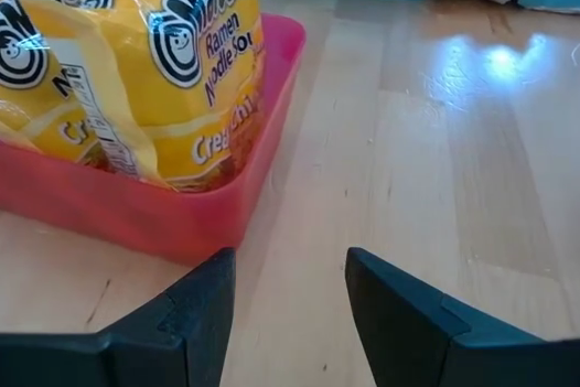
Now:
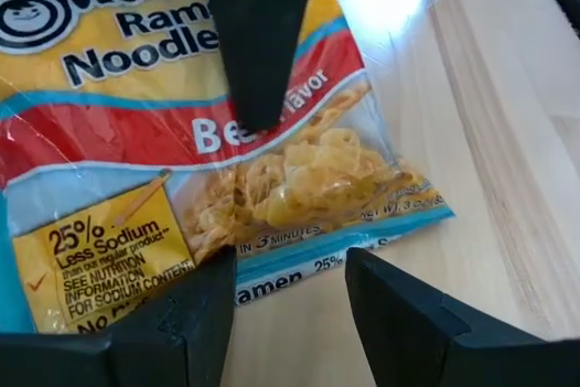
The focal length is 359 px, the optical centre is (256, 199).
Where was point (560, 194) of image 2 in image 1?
out of view
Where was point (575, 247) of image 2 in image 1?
out of view
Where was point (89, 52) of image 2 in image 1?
moved
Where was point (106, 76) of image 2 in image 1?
moved
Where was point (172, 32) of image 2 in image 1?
moved
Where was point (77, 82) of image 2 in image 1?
moved
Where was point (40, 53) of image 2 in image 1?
moved
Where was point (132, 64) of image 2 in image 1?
moved
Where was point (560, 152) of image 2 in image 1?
out of view
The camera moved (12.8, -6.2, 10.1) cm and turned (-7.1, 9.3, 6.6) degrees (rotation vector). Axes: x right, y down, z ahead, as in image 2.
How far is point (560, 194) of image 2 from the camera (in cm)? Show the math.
In image 1: out of view, so can't triangulate
Estimated depth ≈ 14.9 cm
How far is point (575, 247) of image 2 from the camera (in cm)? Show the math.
In image 1: out of view, so can't triangulate
Estimated depth ≈ 13.6 cm
